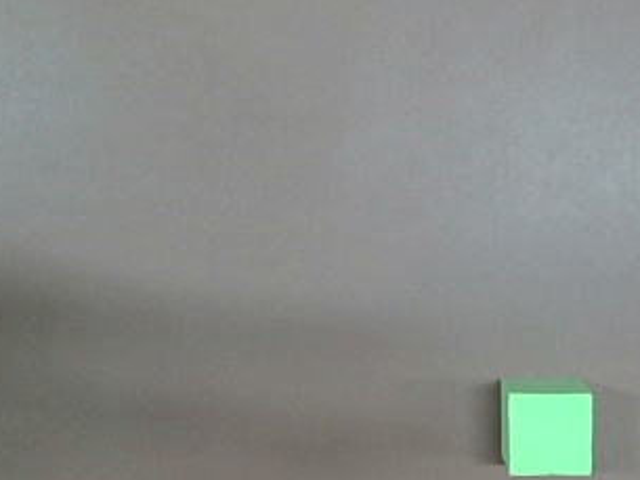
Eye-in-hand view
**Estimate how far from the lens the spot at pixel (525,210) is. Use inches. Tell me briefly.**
That's 23.5 inches.

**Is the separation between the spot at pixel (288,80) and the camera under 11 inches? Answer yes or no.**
no

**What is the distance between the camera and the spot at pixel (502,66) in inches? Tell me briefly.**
That's 23.6 inches.

